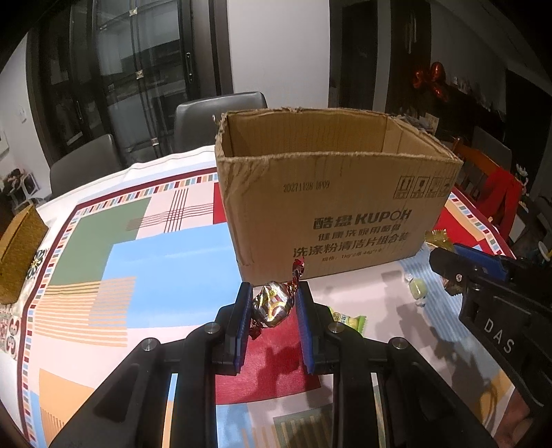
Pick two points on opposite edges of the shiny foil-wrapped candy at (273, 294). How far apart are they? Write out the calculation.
True size ≈ 2.0 cm
Opposite edges: (265, 284), (289, 312)
Apparent size = sqrt((289 - 265)^2 + (312 - 284)^2) = 37 px
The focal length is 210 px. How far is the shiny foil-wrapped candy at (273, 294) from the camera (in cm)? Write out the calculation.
Depth = focal length * true size / apparent size = 210 * 2.0 / 37 = 11.4 cm
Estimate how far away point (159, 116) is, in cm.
109.8
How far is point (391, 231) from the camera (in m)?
0.19
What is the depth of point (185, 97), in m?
1.06
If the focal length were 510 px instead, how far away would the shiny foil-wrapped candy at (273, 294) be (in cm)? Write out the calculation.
Depth = focal length * true size / apparent size = 510 * 2.0 / 37 = 27.6 cm
